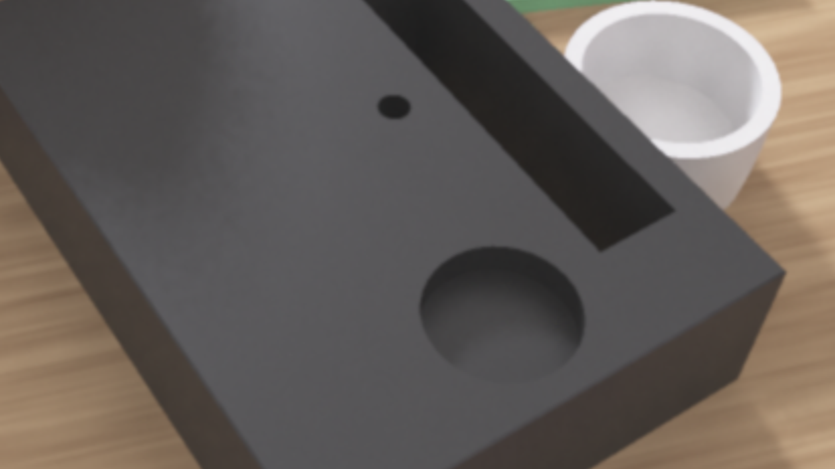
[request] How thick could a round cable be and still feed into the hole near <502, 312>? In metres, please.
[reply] 0.03
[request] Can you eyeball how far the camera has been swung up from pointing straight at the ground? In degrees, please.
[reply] 37
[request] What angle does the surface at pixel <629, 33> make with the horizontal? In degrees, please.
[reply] 89
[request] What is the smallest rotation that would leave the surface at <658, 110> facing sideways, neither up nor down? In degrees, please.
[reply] 90
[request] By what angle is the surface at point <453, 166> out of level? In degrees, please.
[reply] 0
